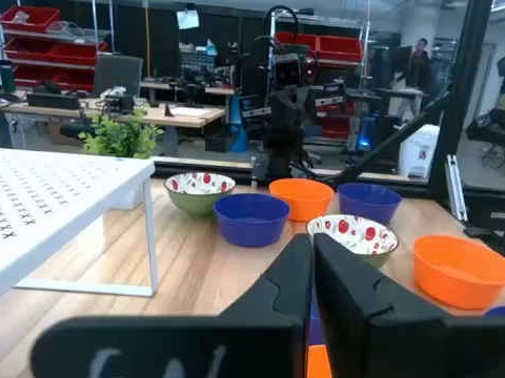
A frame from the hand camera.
What's the spacing between the jaw tips and the blue bowl @ 250,229?
386 millimeters.
